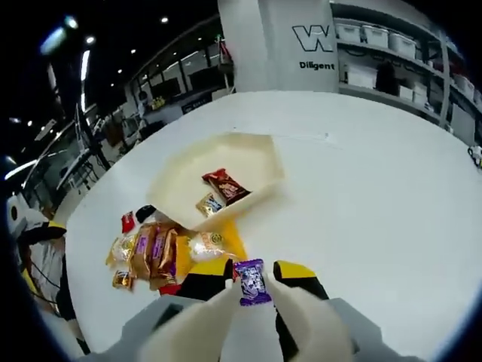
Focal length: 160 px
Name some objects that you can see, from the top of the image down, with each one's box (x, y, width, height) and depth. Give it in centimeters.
1. cream octagonal tray: [147, 133, 137, 99], 25.7 cm
2. dark red candy packet: [202, 168, 48, 38], 19.3 cm
3. small gold candy packet: [196, 192, 27, 25], 19.4 cm
4. dark red candy packet: [121, 211, 15, 23], 20.4 cm
5. yellow snack packet: [175, 220, 73, 58], 15.0 cm
6. brown snack packet: [130, 224, 27, 57], 14.3 cm
7. brown snack packet: [151, 227, 26, 63], 13.7 cm

